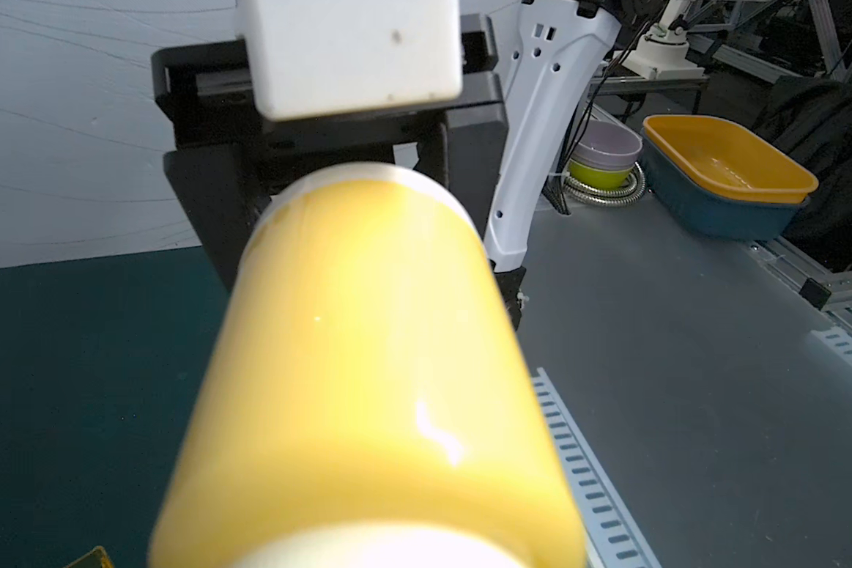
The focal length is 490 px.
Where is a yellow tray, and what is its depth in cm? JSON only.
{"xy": [720, 155], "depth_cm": 82.3}
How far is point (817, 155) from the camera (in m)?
1.010
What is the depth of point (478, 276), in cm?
9.1
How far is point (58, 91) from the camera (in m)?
0.574
